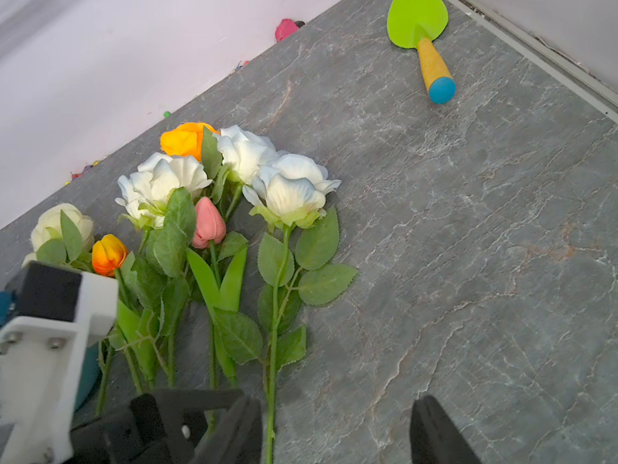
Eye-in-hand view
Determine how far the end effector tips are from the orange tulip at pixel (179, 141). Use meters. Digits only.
0.381
